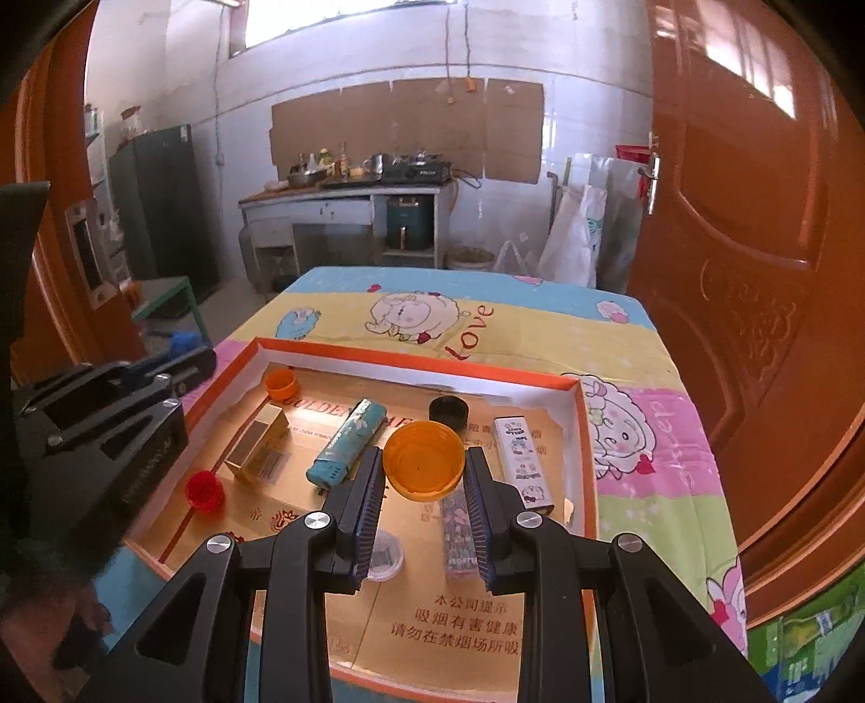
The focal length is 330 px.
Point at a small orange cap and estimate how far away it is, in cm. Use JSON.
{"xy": [281, 383], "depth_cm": 28.6}
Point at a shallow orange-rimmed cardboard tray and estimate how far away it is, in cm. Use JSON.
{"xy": [581, 433], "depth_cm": 21.2}
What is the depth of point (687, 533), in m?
0.16
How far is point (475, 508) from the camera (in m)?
0.09
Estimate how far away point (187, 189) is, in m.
1.81
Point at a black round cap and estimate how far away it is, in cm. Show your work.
Location: (447, 410)
Edge pixels: (431, 402), (467, 419)
Span in the image = sqrt((467 - 431)^2 + (419 - 402)^2) = 40 px
True span ≈ 3.1 cm
Depth = focal length * true span / span in the image = 330 * 3.1 / 40 = 25.6 cm
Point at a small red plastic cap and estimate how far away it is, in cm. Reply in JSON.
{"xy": [204, 490], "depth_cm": 18.8}
